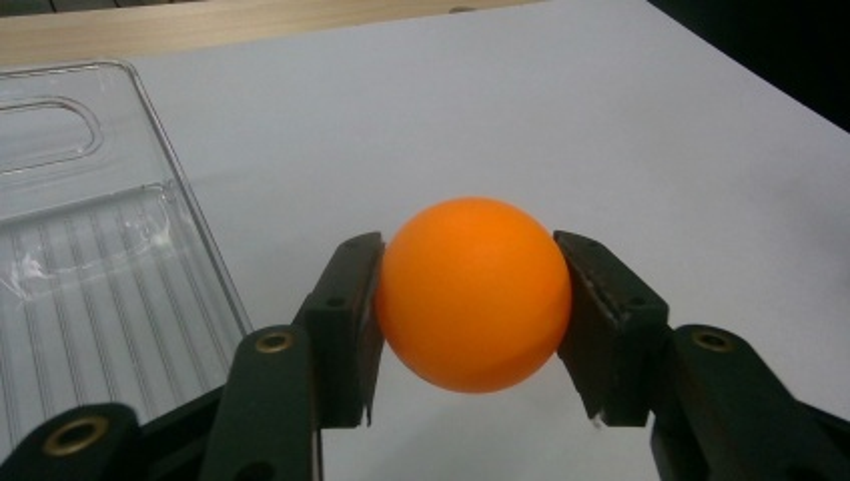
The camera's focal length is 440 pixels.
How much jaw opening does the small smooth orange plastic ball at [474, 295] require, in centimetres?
Maybe 3.4 centimetres.

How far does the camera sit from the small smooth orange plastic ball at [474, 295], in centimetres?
The depth is 7.0 centimetres.

